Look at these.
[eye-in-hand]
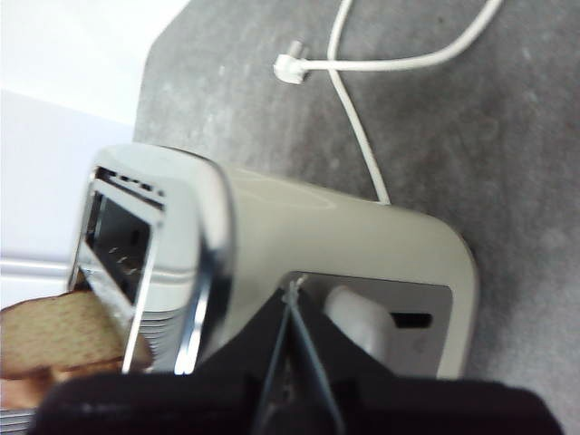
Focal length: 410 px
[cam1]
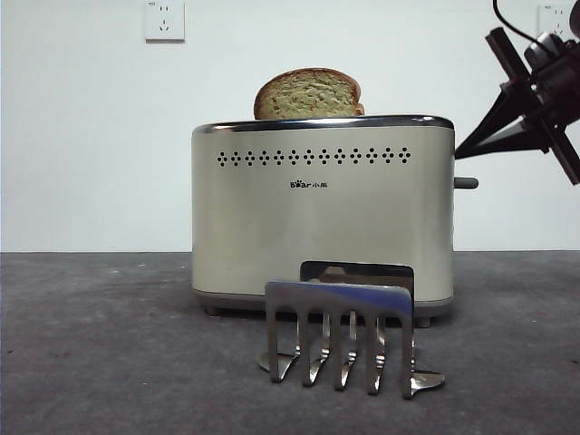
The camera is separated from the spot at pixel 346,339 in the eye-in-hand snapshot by 0.096 metres.
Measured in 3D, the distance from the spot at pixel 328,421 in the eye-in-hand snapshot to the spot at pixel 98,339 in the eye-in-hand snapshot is 0.172 metres.
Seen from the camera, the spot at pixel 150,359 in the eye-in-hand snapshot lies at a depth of 0.156 metres.
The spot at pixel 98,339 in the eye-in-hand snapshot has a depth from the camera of 0.210 metres.
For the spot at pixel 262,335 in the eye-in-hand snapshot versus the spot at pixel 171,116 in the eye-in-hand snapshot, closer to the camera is the spot at pixel 262,335 in the eye-in-hand snapshot.
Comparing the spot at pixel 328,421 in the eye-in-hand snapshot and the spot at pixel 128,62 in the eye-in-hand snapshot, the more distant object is the spot at pixel 128,62 in the eye-in-hand snapshot.
